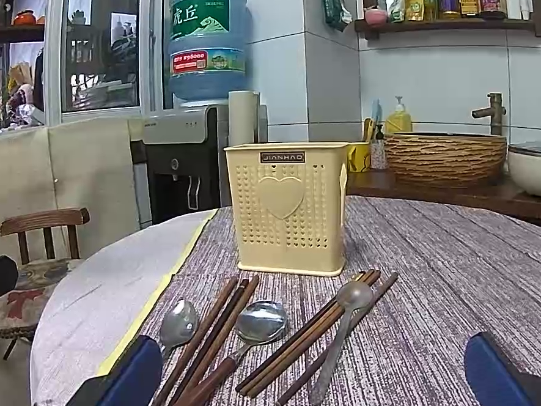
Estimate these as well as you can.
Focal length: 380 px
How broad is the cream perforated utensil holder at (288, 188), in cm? 13.4 cm
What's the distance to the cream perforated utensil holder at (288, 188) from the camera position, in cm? The depth is 42.8 cm.
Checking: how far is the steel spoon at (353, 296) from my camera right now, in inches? It's about 15.0 in away.
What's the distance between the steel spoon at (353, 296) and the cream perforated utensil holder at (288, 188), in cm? Around 14.2 cm, point to point.
